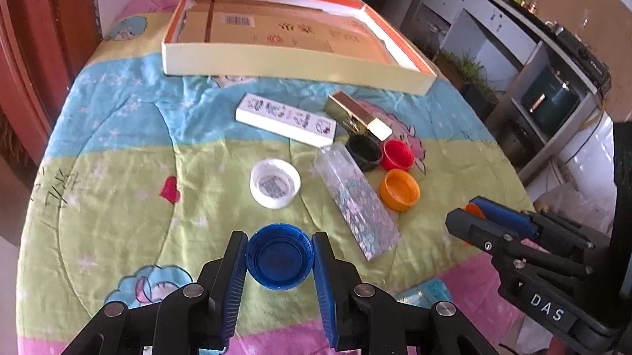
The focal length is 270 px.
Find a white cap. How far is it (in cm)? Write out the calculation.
Pixel: (275, 180)
Edge pixels: (250, 183), (300, 183)
Apparent size = 300 - 250 = 50 px
Physical size ≈ 3.1 cm
Distance = focal length * physical size / apparent size = 270 * 3.1 / 50 = 16.7 cm
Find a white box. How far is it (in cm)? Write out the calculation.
Pixel: (258, 111)
Edge pixels: (238, 106), (334, 136)
Apparent size = sqrt((334 - 238)^2 + (136 - 106)^2) = 101 px
Physical size ≈ 7.6 cm
Distance = focal length * physical size / apparent size = 270 * 7.6 / 101 = 20.3 cm
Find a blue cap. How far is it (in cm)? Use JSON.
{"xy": [280, 251], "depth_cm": 11.5}
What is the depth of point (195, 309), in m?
0.07
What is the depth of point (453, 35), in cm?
116.4
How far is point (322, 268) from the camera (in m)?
0.09
